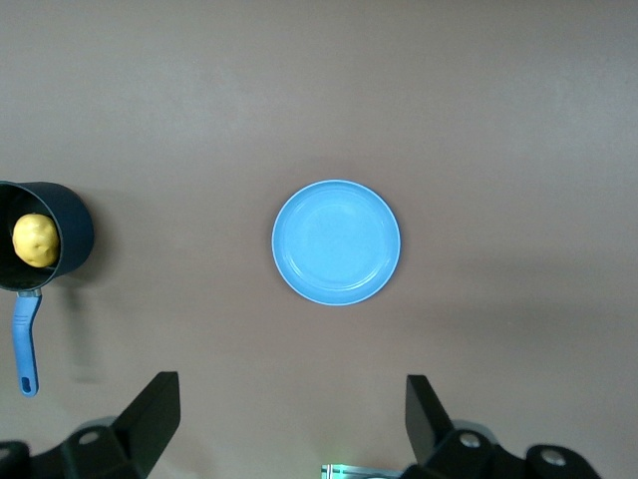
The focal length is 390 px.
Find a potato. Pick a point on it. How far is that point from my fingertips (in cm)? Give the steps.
Where the fingertips would meet: pixel (296, 381), depth ≈ 16.4 cm
Potato: pixel (36, 240), depth ≈ 60.5 cm
Ahead = object depth − fingertip depth = 60.5 − 16.4 = 44.1 cm
Right of the fingertips ≈ -44.1 cm
Down from the fingertips ≈ -6.0 cm
Total distance = √(ahead² + right² + down²) = √(44.1² + (-44.1)² + (-6.0)²) = 62.7 cm
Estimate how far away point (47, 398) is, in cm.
73.6
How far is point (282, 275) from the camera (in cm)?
62.0
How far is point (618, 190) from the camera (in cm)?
56.9
